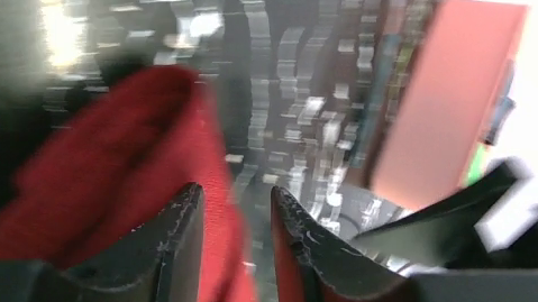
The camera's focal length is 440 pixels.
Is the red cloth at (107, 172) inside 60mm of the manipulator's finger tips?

yes

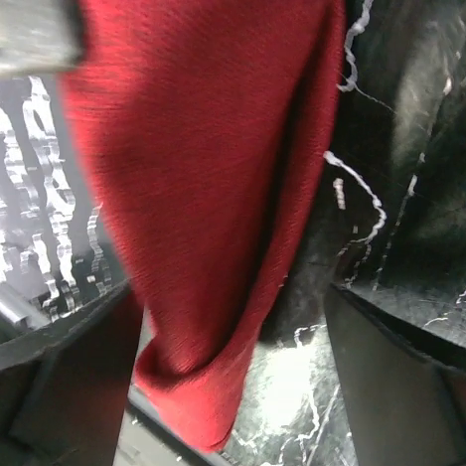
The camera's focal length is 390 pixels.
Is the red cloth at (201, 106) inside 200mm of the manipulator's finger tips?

yes

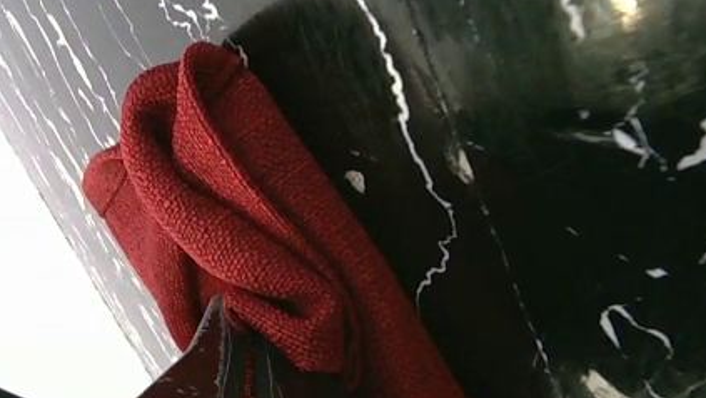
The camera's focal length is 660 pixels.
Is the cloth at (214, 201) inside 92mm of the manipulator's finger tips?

yes

